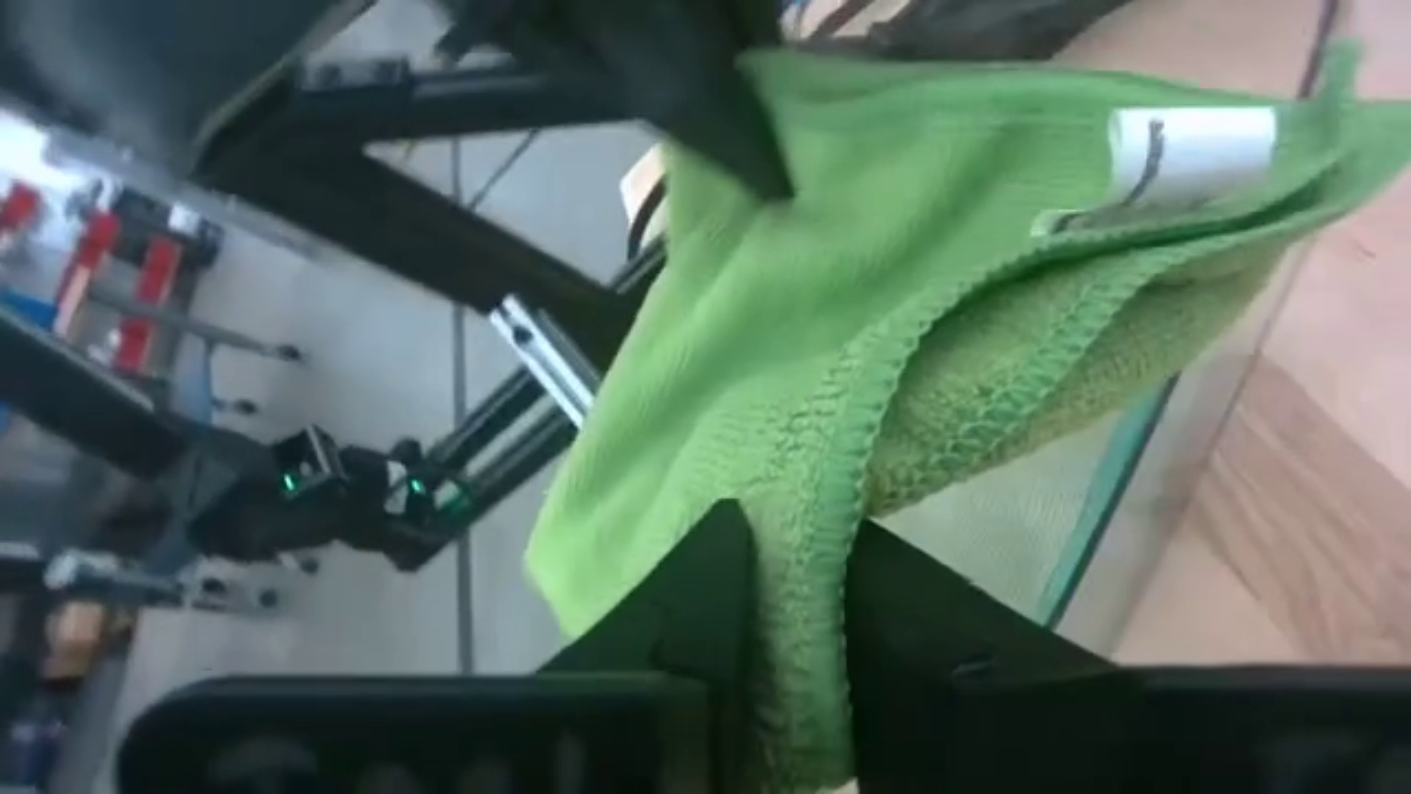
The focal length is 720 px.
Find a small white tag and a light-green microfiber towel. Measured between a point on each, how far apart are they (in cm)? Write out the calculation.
Small white tag: at (1193, 153), depth ≈ 10.2 cm
Light-green microfiber towel: at (878, 340), depth ≈ 9.5 cm
Difference in the image plane ≈ 5.5 cm
Depth difference = 10.2 − 9.5 = 0.7 cm
Total distance = √(difference in the image plane² + depth difference²) = √(5.5² + 0.7²) = 5.5 cm
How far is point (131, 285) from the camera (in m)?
3.900
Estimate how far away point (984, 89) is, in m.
0.130
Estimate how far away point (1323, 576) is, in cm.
19.7
